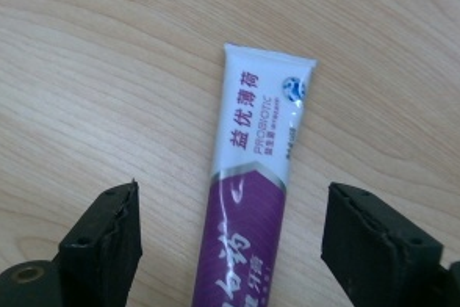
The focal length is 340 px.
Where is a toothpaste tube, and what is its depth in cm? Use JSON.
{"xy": [268, 75], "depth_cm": 16.2}
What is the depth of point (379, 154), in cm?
17.4
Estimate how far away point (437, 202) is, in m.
0.170
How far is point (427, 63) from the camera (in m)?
0.185
